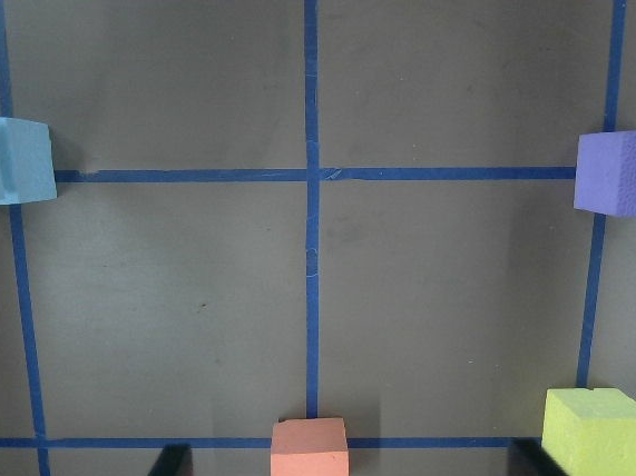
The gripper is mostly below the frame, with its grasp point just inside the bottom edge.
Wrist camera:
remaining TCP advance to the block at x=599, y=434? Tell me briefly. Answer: Still 229 mm.
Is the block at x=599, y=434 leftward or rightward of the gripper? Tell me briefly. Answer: The block at x=599, y=434? right.
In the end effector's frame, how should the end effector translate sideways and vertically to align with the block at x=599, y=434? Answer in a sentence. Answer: You'd move 212 mm to the right and 93 mm down.
